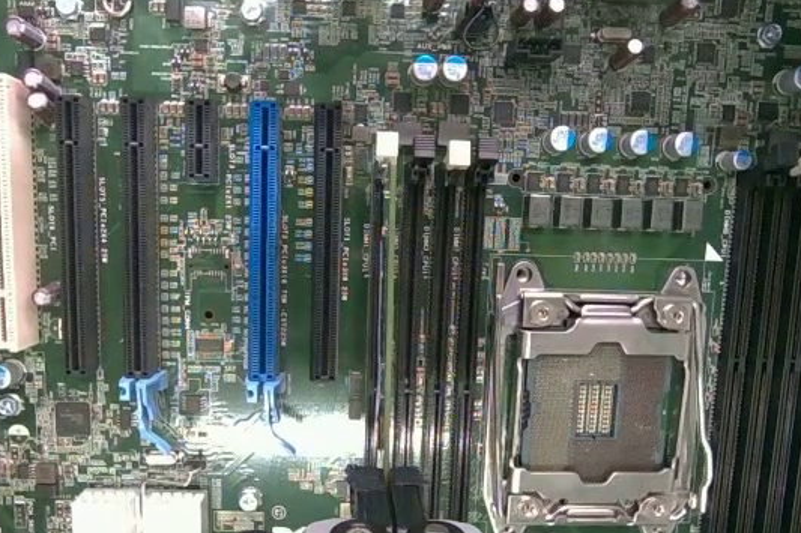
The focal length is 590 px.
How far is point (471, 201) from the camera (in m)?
0.198
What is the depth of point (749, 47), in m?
0.197
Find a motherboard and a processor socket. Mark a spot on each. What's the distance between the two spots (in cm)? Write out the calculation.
Motherboard: pixel (304, 227), depth: about 20.0 cm
Processor socket: pixel (594, 373), depth: about 20.6 cm
Gap across the image: about 11.2 cm
Depth gap = 20.6 - 20.0 = 0.6 cm
Straight-line distance = sqrt(gap across the image^2 + depth gap^2) = sqrt(11.2^2 + 0.6^2) = 11.2 cm
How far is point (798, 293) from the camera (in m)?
0.205
